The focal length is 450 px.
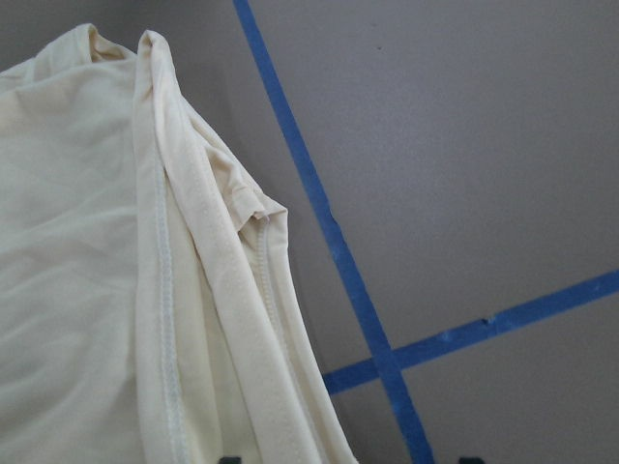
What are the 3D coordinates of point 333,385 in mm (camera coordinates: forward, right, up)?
(211, 11, -73)

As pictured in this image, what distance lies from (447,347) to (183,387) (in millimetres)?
127

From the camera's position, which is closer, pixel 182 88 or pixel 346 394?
pixel 346 394

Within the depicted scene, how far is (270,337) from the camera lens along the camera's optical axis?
214 millimetres

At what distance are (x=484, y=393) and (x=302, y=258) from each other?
0.11 m

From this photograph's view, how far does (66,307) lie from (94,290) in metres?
0.02

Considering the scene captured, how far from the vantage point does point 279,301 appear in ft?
0.76

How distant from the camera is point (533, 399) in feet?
0.65

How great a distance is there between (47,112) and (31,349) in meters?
0.15

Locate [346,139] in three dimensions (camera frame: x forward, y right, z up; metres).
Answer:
(0.266, 0.021, 0.054)

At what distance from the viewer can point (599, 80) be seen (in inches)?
10.36

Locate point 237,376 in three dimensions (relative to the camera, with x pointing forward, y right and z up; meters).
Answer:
(0.217, -0.036, -0.071)

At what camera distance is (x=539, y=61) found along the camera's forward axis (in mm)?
273

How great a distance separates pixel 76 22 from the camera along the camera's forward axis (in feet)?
1.10

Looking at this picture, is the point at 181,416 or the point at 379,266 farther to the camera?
the point at 379,266

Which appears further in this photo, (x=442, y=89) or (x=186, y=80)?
(x=186, y=80)

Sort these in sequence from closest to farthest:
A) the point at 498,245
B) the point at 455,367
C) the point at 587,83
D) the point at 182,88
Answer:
1. the point at 455,367
2. the point at 498,245
3. the point at 587,83
4. the point at 182,88

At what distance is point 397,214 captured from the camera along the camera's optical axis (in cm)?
24.3

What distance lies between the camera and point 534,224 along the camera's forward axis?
232 mm

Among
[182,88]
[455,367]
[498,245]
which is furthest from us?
[182,88]

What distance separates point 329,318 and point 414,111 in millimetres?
135

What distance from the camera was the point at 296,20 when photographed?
0.31 m

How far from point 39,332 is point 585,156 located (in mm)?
305
